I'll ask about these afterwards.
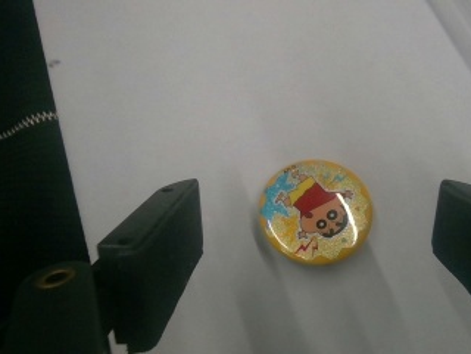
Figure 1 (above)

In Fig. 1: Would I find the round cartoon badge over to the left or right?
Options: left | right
right
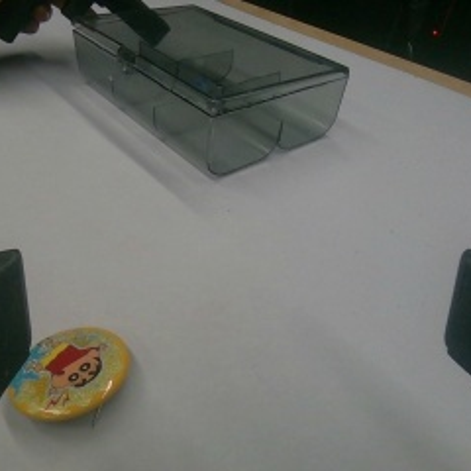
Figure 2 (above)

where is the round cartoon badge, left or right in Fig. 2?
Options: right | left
left
